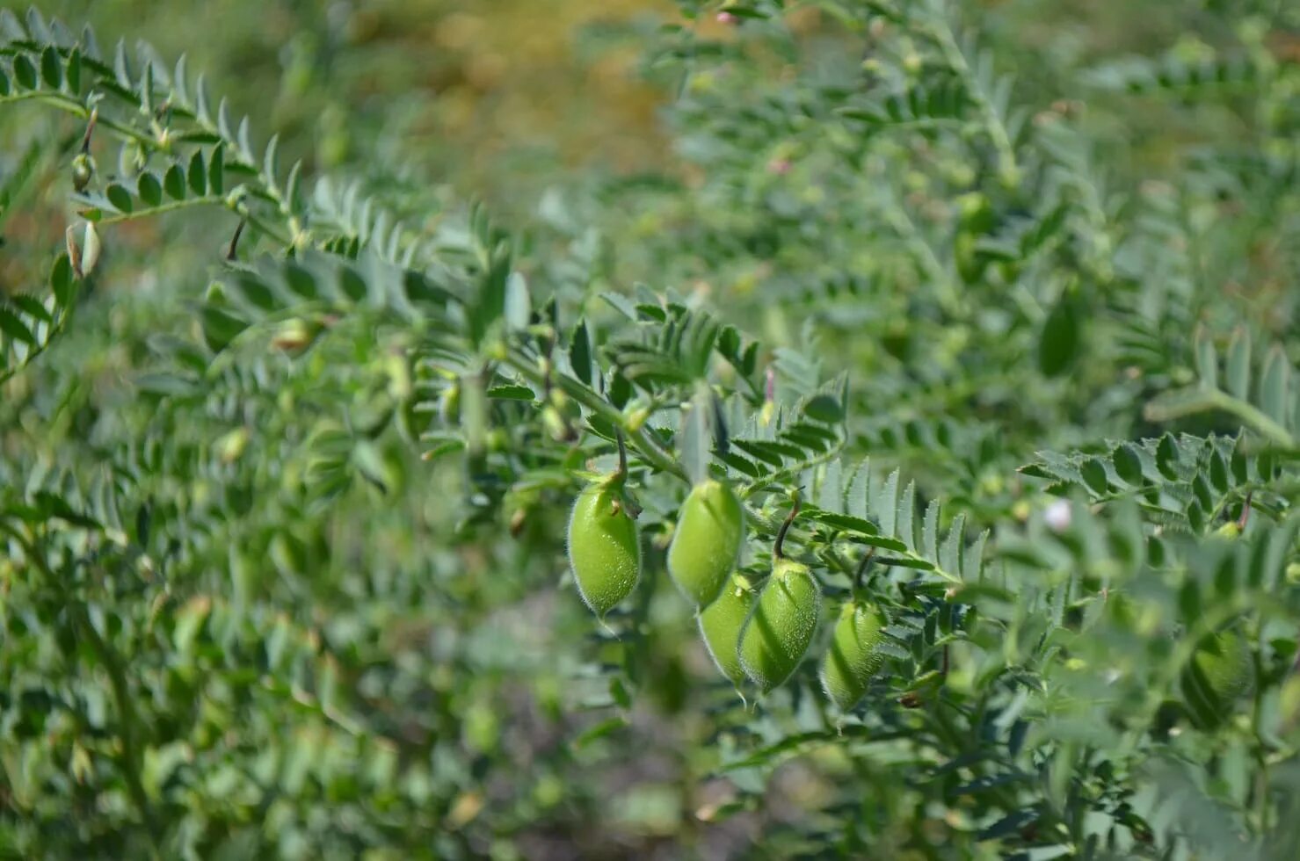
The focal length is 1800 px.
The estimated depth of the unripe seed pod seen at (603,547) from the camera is 0.319 metres.
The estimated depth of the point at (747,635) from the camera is 0.319 metres.
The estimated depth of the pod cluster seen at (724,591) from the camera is 0.327 metres.
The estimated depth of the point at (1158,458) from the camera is 0.341 metres.
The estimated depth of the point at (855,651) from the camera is 0.325 metres.
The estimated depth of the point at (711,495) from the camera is 0.299 metres.
